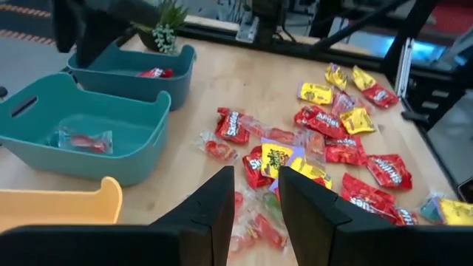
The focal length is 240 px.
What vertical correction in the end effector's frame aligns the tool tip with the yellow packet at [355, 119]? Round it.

Down 0.08 metres

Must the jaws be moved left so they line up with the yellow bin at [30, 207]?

Yes

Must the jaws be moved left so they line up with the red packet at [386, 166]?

No

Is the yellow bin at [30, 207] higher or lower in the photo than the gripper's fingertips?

Lower

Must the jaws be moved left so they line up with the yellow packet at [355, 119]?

No

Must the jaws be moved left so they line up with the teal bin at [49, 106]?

Yes

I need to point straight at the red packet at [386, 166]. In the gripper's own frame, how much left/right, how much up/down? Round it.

Right 0.24 metres, down 0.13 metres

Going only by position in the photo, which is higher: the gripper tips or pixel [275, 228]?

The gripper tips

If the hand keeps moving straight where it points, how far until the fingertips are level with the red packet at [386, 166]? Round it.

0.27 metres

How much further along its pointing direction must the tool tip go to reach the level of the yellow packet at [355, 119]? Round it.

0.37 metres

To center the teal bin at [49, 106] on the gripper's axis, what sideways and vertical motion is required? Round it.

Left 0.30 metres, down 0.03 metres

